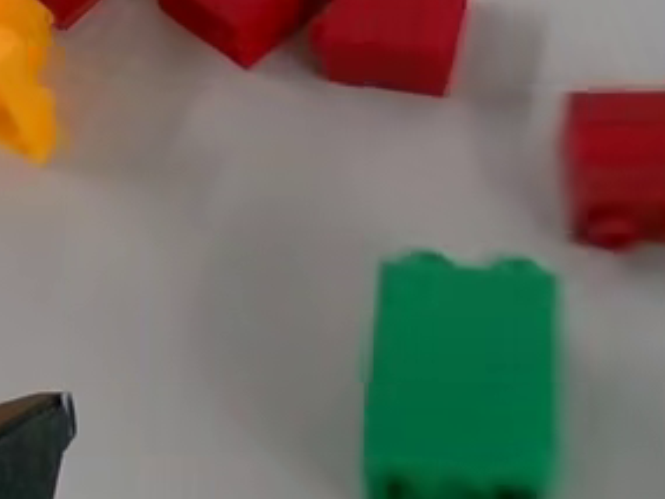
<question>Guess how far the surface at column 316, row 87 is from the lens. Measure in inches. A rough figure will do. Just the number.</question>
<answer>8</answer>
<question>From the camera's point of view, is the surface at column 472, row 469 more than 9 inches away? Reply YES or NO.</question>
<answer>NO</answer>
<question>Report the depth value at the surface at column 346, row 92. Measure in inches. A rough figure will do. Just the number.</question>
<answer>8</answer>
